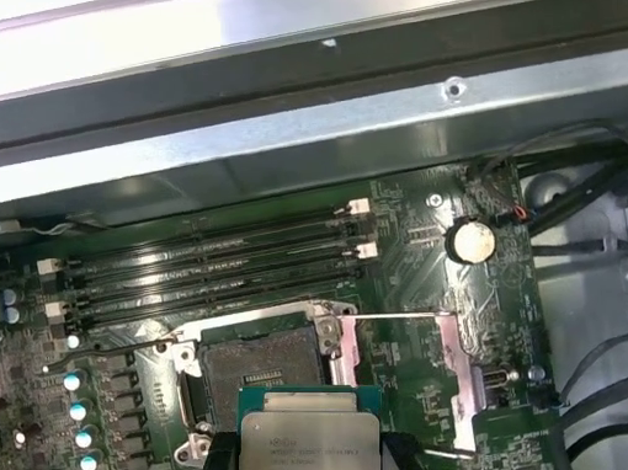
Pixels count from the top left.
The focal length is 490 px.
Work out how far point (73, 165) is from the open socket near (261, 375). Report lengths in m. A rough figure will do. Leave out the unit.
0.17
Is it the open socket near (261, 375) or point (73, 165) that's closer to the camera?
point (73, 165)
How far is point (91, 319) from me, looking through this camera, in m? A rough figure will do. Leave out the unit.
0.23
